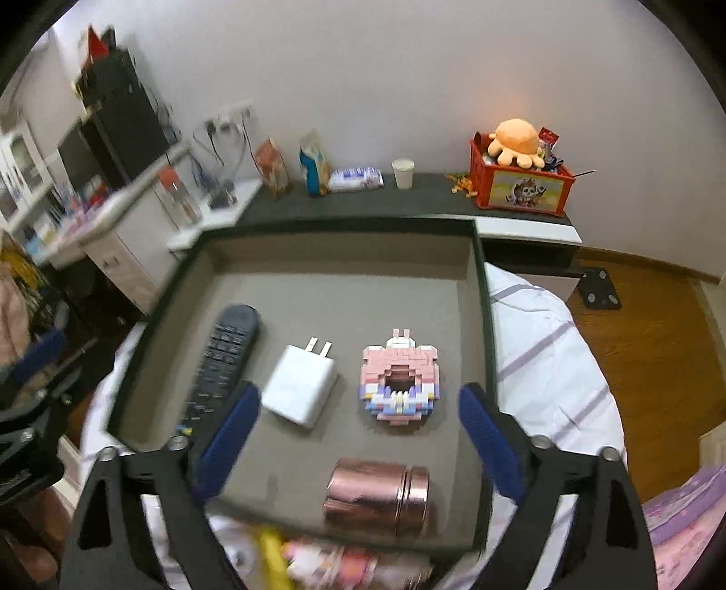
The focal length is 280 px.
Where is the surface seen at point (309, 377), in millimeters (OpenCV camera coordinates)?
(-33, 45, 185)

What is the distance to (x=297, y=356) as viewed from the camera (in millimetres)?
196

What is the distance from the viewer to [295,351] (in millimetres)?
198

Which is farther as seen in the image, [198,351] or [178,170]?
[178,170]

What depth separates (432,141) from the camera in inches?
32.96

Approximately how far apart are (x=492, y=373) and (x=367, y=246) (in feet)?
0.515

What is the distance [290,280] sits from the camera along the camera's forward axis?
0.272 m

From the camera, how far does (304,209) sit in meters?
0.897

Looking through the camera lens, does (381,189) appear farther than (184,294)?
Yes

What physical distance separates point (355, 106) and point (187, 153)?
29.07 inches

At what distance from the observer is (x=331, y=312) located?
0.243 meters

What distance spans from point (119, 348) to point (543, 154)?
224.7 cm

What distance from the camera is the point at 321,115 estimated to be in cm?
80.5

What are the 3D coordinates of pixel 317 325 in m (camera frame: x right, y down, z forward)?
(-0.034, 0.012, 0.237)

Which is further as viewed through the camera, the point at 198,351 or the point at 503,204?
the point at 503,204

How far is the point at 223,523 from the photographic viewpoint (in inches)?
5.84

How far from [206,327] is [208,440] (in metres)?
0.216

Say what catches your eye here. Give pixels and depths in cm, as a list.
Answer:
- dark-rimmed shallow tray [480, 290]: 18.1 cm
- smooth white plastic wall charger [300, 385]: 18.3 cm
- dark worktop [363, 202]: 87.1 cm
